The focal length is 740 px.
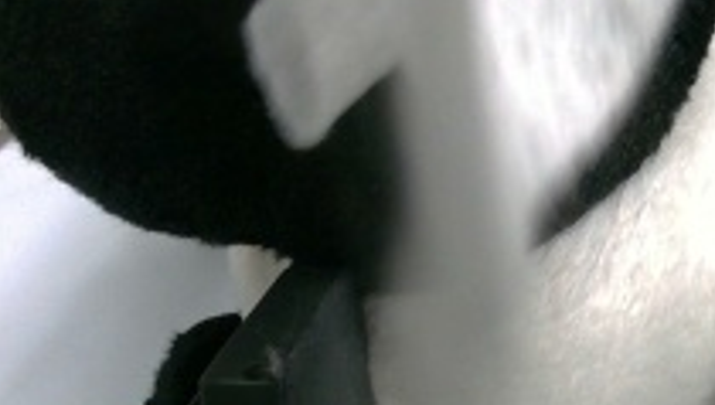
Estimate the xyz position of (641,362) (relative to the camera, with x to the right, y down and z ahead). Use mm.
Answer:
(33, 19, 82)

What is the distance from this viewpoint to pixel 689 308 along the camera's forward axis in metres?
0.081

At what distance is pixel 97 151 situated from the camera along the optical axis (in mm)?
96

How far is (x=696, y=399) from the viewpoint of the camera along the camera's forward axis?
0.084 meters

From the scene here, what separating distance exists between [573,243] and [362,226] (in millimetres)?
23

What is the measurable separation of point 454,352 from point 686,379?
2.9 cm

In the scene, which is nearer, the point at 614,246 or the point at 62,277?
the point at 614,246

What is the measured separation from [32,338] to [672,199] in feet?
0.626

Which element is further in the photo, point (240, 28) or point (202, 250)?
point (202, 250)

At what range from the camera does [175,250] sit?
0.238 metres

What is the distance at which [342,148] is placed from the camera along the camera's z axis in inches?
3.70

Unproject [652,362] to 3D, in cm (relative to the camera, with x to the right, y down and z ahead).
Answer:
(3.5, 1.9, 8.2)

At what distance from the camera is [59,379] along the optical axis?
212 mm

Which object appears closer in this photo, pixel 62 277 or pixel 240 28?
pixel 240 28

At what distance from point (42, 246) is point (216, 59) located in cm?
16.8

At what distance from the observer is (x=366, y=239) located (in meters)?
0.083

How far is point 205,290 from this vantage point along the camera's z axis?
0.230m

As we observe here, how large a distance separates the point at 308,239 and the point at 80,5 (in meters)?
0.038

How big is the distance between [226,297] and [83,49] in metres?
0.143

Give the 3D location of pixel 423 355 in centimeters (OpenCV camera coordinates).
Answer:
(0.8, 1.8, 8.7)

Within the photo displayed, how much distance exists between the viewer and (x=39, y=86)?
0.096 metres
